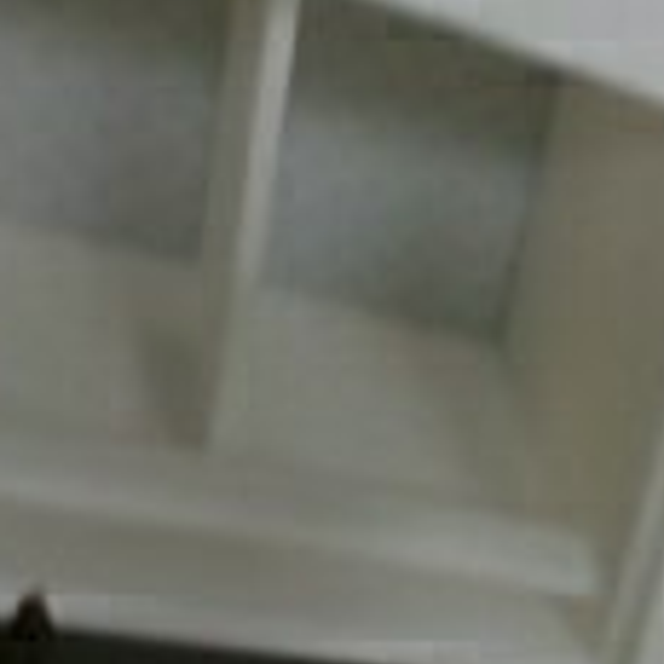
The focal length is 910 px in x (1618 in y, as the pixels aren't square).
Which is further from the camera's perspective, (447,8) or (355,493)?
(355,493)

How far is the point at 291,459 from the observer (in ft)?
0.486

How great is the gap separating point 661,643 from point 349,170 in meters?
0.075

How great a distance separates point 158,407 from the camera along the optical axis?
15.0cm

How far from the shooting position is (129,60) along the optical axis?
166 mm

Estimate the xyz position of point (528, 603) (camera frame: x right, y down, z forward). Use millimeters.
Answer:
(32, 25, 150)

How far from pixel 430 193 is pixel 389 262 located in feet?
0.039

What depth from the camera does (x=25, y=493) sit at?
0.129 meters

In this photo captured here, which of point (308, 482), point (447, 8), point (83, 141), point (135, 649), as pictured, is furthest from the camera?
point (135, 649)

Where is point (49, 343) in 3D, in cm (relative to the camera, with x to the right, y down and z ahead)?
(-4.5, 0.1, 15.1)

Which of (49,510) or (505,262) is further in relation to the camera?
(505,262)

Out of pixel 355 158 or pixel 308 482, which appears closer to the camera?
pixel 308 482

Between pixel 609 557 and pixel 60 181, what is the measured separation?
10.5 cm

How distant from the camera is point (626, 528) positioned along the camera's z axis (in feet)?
0.481

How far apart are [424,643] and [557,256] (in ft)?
0.180

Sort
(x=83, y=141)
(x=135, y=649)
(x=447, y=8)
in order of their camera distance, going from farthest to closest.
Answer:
(x=135, y=649) > (x=83, y=141) > (x=447, y=8)

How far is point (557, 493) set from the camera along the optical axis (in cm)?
16.6

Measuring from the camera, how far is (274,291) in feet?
0.603

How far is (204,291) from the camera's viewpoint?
0.537 feet

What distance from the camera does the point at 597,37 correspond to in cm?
11.7

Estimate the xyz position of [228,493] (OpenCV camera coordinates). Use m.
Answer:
(-0.015, 0.013, 0.136)

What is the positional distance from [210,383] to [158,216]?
38mm

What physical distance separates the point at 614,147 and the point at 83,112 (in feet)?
0.314
